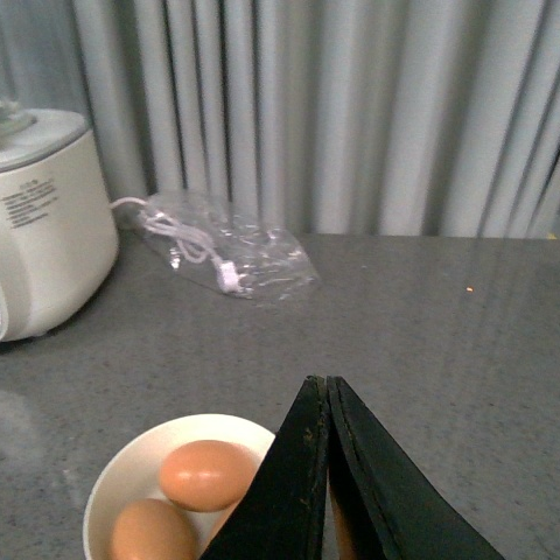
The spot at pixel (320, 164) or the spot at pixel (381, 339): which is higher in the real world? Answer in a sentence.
It's the spot at pixel (320, 164).
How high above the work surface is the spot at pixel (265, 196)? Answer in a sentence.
Its height is 51mm.
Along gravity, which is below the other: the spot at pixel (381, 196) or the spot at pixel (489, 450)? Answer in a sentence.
It's the spot at pixel (489, 450).
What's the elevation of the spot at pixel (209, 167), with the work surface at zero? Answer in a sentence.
It's 89mm up.
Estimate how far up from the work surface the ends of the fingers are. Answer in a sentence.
I'd estimate 204mm.
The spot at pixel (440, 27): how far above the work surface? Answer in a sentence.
Its height is 247mm.
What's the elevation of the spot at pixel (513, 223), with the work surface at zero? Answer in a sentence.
Its height is 17mm.
